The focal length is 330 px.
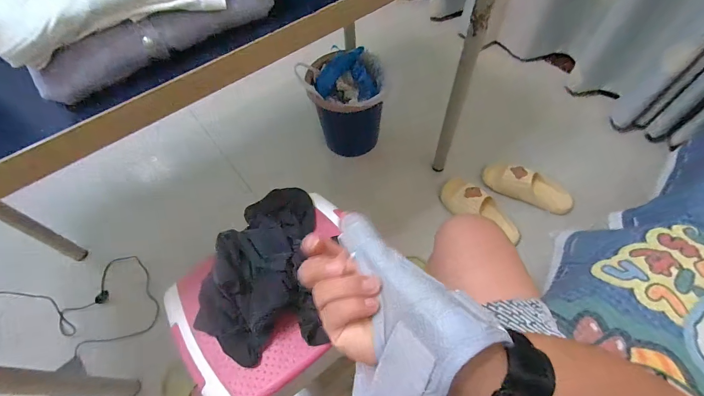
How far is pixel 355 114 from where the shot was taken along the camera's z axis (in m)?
1.108

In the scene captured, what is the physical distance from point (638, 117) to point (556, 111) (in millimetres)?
303

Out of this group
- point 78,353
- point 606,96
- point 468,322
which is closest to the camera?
point 468,322

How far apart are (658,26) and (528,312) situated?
3.721 feet

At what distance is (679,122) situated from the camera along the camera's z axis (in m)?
1.046

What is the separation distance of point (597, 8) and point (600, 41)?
10.9 centimetres

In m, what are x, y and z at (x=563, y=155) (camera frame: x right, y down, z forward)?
(0.909, -0.183, 1.446)

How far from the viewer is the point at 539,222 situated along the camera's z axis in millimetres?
1091

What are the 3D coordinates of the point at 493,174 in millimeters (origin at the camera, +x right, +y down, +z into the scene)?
(474, -78, 1121)

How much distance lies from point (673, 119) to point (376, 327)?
1327 mm

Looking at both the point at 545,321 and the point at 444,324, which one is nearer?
the point at 444,324

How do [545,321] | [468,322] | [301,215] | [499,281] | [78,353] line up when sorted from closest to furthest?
[468,322]
[545,321]
[499,281]
[301,215]
[78,353]

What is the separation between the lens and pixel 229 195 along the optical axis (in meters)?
1.276

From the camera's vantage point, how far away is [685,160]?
2.589 ft

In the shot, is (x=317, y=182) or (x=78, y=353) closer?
(x=78, y=353)

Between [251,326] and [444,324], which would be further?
[251,326]

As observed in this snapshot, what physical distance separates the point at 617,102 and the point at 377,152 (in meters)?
0.883

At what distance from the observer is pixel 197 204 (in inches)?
48.37

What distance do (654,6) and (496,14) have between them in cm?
53.8

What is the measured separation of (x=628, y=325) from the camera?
47.1 cm

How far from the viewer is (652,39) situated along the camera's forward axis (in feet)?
3.434

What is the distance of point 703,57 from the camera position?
940 mm

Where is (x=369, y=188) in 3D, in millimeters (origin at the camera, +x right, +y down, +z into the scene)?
(74, -39, 1431)
